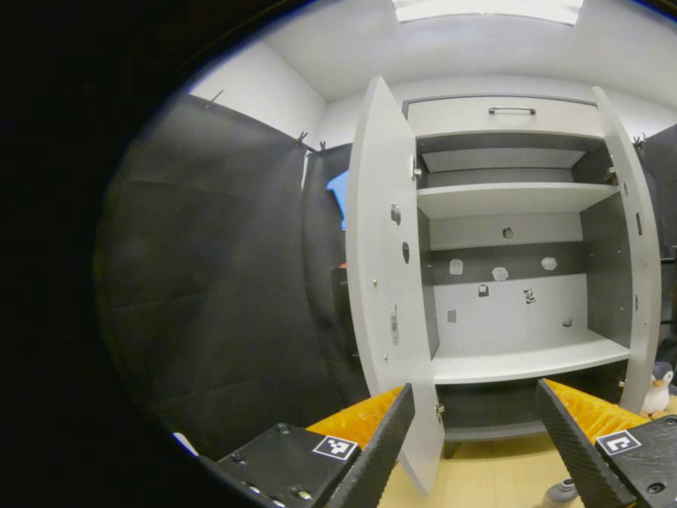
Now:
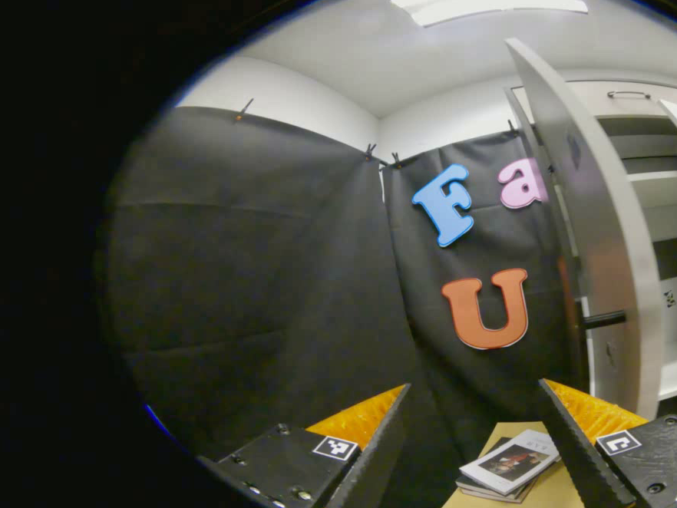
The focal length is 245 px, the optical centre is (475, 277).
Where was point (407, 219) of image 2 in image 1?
[319, 203]
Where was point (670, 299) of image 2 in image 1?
[529, 297]
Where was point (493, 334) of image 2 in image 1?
hidden
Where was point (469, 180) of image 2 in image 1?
hidden
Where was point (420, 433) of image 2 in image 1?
[315, 399]
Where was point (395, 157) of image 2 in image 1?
[322, 146]
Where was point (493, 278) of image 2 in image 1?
hidden
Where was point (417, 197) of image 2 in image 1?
[331, 184]
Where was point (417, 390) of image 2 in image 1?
[312, 358]
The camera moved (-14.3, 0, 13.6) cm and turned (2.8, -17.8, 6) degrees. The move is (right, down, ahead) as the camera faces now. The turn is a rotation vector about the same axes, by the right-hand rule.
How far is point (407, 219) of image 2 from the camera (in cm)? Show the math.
In image 1: (319, 203)
Lens distortion: too large to triangulate
Depth by eye ~ 95.7 cm
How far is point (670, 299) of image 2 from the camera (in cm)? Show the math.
In image 1: (529, 297)
Lens distortion: too large to triangulate
Depth by eye ~ 51.7 cm
